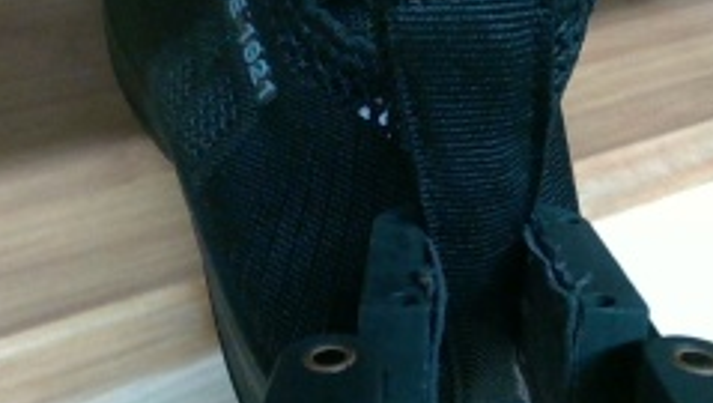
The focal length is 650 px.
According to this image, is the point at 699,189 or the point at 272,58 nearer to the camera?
the point at 272,58

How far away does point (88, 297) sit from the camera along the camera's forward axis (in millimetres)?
191

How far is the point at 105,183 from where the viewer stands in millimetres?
213

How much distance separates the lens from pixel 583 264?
0.083 metres

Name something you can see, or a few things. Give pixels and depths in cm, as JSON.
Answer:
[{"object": "black knit shoe", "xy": [290, 114], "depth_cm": 10.2}]

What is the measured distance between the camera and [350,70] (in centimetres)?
9.4

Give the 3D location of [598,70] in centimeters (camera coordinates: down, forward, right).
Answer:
(-5.1, 24.5, 9.4)

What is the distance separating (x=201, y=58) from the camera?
0.129 metres

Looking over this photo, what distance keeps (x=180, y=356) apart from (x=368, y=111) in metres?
0.115

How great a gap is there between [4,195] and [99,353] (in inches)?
2.65

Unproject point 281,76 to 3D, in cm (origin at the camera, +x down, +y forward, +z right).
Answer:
(-1.9, 10.3, -1.1)

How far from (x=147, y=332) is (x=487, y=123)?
0.417 ft

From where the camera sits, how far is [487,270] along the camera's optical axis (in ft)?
0.309

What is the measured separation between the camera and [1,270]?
196 mm

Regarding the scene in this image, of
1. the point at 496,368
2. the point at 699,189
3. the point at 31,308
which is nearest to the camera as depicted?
the point at 496,368

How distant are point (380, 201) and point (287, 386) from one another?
37 mm

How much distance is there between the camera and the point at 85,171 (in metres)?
0.216

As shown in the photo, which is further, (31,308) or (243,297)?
(31,308)
